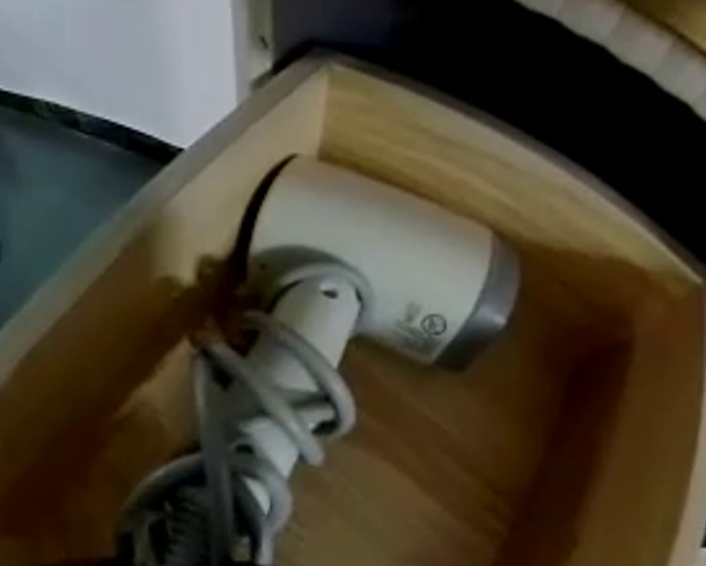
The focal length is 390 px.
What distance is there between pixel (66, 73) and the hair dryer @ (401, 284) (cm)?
136.5cm
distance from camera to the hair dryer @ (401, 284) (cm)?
17.3cm
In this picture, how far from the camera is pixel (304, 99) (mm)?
185mm
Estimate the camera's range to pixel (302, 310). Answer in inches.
5.8in
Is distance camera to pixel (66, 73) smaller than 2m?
Yes
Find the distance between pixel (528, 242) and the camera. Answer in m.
0.215m
